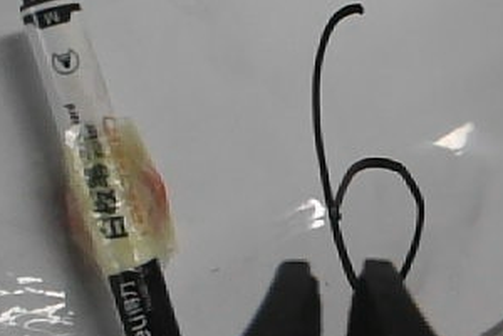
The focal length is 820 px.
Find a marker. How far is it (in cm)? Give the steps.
Position in the image: (116, 199)
Edge pixels: (67, 198), (158, 176)
Size in the image = sqrt((158 - 67)**2 + (198 - 176)**2) = 94 px
Real size ~ 2.8 cm
Distance = focal length * real size / size in the image = 820 * 2.8 / 94 = 24.4 cm
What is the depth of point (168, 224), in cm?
25.6
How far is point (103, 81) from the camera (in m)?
0.237
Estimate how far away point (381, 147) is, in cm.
31.4
